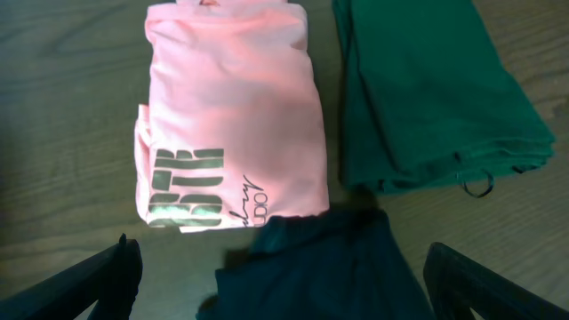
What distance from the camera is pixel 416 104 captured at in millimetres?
256

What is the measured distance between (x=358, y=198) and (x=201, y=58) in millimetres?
212

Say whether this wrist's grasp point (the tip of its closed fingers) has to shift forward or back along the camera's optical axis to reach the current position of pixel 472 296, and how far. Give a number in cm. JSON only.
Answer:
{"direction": "back", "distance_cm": 2.2}

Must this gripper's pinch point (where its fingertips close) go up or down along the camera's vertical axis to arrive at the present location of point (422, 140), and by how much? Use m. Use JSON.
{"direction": "up", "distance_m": 0.050}

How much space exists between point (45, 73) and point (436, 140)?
0.416 metres

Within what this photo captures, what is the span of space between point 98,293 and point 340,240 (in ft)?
0.668

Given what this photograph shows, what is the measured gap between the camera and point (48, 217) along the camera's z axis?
280 mm

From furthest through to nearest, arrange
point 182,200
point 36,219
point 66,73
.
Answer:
point 66,73, point 36,219, point 182,200

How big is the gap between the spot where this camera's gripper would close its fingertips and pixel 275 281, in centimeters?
15.9

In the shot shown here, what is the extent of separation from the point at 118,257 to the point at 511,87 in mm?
368

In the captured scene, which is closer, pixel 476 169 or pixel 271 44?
pixel 476 169

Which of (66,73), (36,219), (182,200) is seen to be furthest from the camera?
(66,73)

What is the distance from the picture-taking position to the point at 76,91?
320 mm

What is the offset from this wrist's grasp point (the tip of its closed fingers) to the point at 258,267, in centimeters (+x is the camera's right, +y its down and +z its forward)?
(-2.0, 5.6, 14.8)

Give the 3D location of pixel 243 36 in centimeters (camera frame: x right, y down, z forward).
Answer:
(-4.1, -12.9, 30.4)

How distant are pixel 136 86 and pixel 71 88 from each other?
0.074 m

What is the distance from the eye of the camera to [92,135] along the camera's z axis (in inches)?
11.97

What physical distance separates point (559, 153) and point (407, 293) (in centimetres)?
22.7

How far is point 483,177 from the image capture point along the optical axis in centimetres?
27.4

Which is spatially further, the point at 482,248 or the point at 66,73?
the point at 66,73

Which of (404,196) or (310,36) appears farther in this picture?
(310,36)

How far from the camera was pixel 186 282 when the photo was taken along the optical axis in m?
0.262

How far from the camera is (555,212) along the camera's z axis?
274 mm

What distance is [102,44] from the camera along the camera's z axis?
1.104ft

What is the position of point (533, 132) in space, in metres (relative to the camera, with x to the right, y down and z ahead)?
(0.227, -0.023, 0.257)

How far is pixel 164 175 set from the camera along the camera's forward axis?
10.20 inches

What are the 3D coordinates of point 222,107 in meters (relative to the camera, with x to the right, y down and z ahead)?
(-0.058, -0.050, 0.282)
